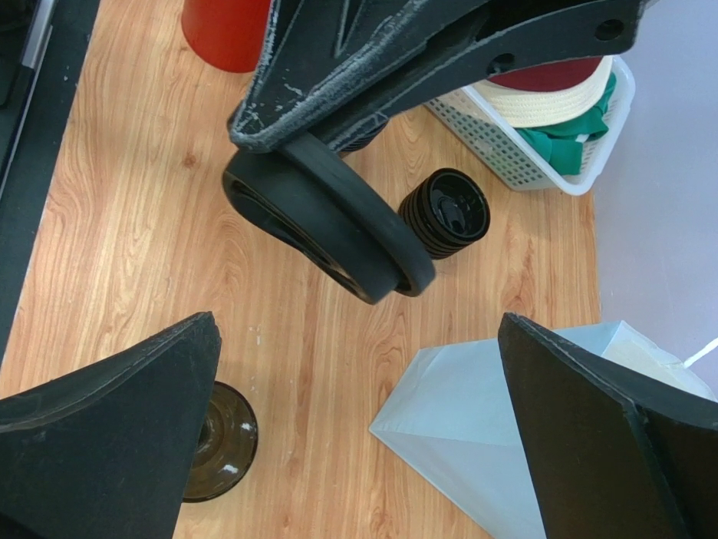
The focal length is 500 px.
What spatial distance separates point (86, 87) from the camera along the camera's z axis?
48.9 cm

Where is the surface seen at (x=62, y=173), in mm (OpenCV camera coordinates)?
(-278, -90, 463)

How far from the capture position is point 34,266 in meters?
0.437

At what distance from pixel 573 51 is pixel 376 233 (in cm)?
8.6

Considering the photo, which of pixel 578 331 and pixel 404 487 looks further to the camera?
pixel 404 487

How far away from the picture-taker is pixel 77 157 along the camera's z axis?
1.547 ft

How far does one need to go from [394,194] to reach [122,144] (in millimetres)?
307

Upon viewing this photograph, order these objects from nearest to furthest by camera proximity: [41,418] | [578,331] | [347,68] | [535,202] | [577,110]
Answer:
[41,418]
[347,68]
[578,331]
[577,110]
[535,202]

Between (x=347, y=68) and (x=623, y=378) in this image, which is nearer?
(x=623, y=378)

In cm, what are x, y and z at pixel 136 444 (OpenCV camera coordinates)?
(-4.4, 3.4, 9.7)

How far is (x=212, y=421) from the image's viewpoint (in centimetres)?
46.1

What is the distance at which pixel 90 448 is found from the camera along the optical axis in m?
0.081

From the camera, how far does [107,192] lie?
476 millimetres

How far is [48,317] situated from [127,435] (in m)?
0.409

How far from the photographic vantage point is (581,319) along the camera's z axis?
701mm

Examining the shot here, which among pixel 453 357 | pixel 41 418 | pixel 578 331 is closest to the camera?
pixel 41 418

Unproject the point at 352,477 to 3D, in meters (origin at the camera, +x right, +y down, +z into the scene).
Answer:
(-0.006, 0.216, 0.513)

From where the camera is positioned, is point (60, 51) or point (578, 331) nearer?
point (578, 331)

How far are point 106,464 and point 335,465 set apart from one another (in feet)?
1.493

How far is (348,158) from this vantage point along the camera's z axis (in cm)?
59.9

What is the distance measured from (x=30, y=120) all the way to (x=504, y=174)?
1.793 feet

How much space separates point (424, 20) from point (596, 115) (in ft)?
1.905

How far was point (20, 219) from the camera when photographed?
0.445 meters
